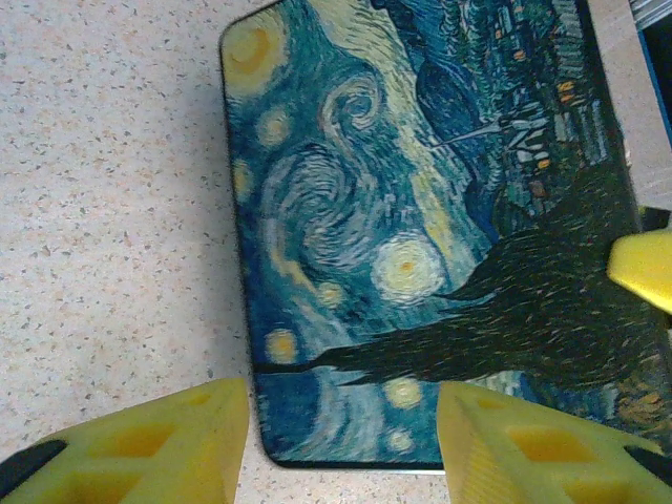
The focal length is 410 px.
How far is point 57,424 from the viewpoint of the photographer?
0.21m

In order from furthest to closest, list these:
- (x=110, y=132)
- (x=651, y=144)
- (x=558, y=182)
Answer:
(x=651, y=144), (x=110, y=132), (x=558, y=182)

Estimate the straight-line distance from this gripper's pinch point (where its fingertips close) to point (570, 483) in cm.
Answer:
4.8

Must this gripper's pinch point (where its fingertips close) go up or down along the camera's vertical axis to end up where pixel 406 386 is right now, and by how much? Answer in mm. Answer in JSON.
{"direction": "down", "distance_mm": 24}

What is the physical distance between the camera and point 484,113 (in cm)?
17.2

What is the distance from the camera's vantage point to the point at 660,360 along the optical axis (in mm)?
141

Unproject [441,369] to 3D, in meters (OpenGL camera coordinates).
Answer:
(0.044, -0.049, -0.169)

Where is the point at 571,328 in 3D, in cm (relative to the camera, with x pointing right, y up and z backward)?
(8.9, -2.9, -15.2)

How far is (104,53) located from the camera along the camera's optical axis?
0.25m

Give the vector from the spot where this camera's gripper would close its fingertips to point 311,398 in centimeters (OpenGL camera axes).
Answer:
(-1.3, -3.4, -9.6)

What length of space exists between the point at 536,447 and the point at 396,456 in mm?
116

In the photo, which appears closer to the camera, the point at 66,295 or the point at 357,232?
the point at 357,232

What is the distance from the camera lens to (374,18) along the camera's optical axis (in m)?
0.19

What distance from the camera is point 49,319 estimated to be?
21.6cm

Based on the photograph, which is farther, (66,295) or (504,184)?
(66,295)

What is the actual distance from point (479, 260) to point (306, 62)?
0.13 meters

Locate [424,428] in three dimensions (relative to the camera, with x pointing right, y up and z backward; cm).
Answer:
(3.7, -7.4, -17.0)

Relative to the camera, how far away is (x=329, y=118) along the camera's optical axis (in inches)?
7.76

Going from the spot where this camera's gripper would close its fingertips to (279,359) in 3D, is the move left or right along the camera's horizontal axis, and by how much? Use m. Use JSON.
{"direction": "left", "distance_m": 0.028}

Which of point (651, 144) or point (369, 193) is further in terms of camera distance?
point (651, 144)

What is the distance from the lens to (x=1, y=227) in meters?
0.21

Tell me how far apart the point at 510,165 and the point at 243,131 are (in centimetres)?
13.1

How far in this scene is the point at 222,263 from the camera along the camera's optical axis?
26.4 cm

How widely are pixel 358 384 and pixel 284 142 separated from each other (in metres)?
0.12

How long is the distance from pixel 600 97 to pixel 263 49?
0.16m

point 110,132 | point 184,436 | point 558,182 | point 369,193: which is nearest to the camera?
point 184,436

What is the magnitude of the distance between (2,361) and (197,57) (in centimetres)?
21.9
